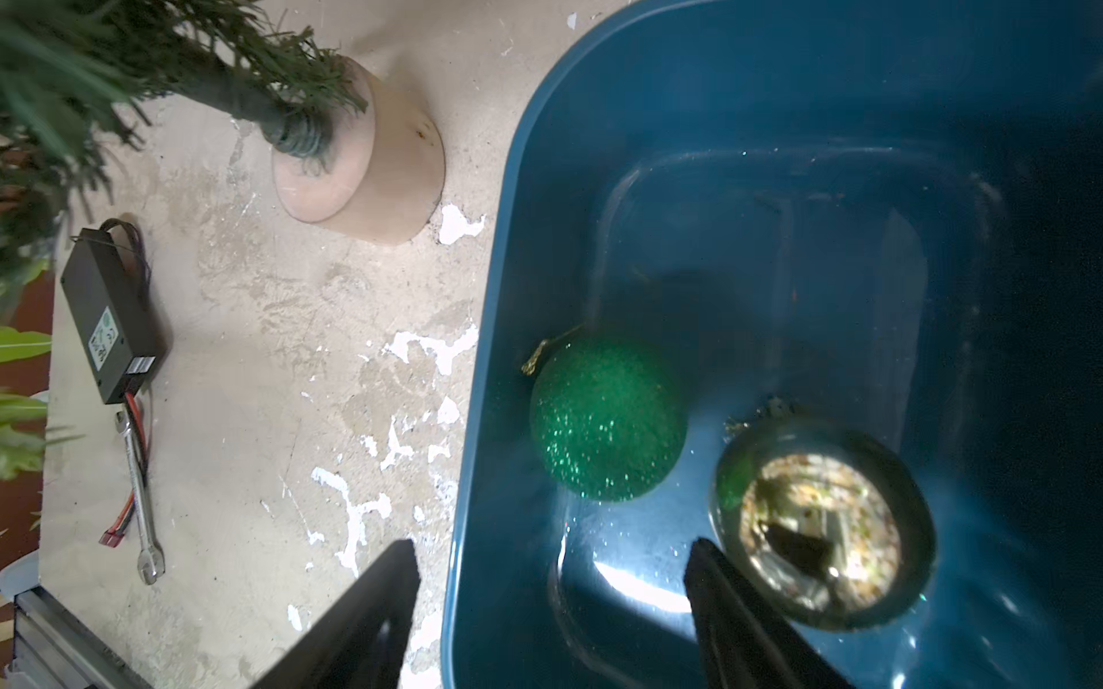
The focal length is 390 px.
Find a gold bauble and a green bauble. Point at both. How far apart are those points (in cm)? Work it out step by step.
Gold bauble: pixel (821, 519), depth ≈ 10.6 cm
Green bauble: pixel (606, 417), depth ≈ 12.4 cm
Offset in the image plane ≈ 6.1 cm
Depth offset = 12.4 - 10.6 = 1.8 cm
Distance = √(offset in the image plane² + depth offset²) = √(6.1² + 1.8²) = 6.4 cm
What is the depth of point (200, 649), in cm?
31.4
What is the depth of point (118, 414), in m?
0.361
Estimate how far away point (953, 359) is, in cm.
12.8
